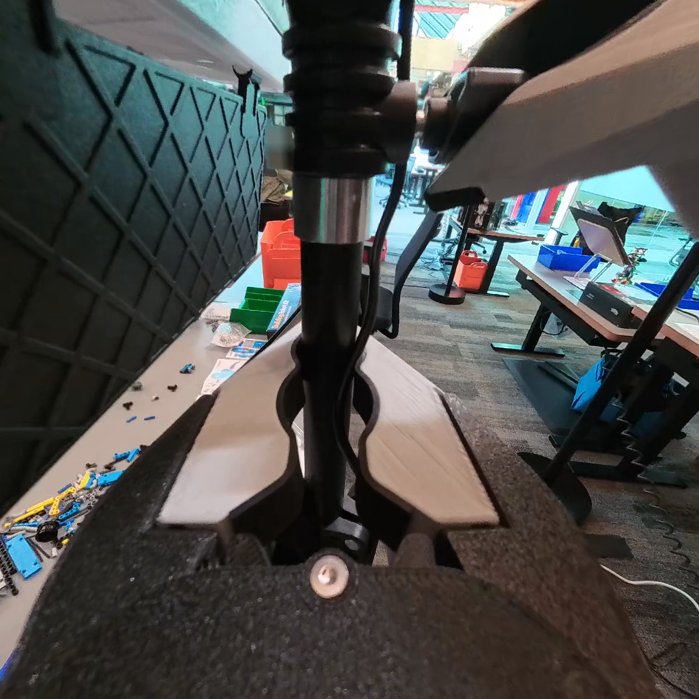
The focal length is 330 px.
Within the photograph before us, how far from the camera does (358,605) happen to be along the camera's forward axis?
47 mm

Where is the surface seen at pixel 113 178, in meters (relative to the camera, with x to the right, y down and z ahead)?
(-0.047, -0.034, 0.065)

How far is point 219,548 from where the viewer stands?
0.194ft

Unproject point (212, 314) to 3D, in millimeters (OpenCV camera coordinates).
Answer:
(-544, -137, 1298)

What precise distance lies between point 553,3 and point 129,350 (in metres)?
0.127

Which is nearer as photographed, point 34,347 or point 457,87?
point 34,347

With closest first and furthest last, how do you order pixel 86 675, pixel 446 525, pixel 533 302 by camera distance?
1. pixel 86 675
2. pixel 446 525
3. pixel 533 302

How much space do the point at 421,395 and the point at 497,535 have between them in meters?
0.040

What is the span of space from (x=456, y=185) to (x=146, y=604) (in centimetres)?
10.2

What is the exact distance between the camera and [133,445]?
2.442 feet

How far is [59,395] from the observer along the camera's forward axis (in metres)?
0.062

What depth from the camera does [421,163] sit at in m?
4.258

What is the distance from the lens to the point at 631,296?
1549 millimetres

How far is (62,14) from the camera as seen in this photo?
77 mm

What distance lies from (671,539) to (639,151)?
6.883ft

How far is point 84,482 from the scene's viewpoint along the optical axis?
25.40 inches

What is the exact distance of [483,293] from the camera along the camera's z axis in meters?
3.816

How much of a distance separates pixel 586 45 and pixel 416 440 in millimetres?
100

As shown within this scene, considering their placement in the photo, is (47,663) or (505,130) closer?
(47,663)

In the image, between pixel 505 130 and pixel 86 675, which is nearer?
pixel 86 675

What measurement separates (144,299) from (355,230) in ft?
0.192

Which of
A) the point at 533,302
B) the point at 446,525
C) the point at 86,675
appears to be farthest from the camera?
the point at 533,302

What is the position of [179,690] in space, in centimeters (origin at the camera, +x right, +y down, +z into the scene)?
(-2.1, 4.2, 3.8)
